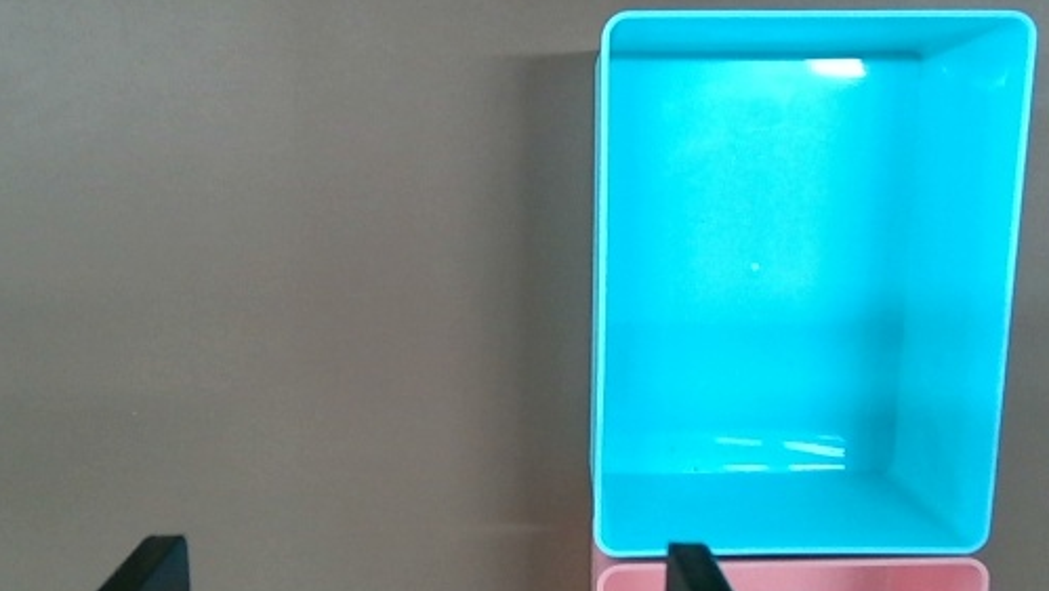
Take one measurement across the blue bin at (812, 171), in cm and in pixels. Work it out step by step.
Physical size ≈ 31.3 cm
Edges: (813, 13), (813, 554)
Apparent size = 554 − 13 = 541 px
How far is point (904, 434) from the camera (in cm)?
56.2
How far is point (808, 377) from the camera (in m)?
0.572
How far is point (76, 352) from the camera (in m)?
0.573
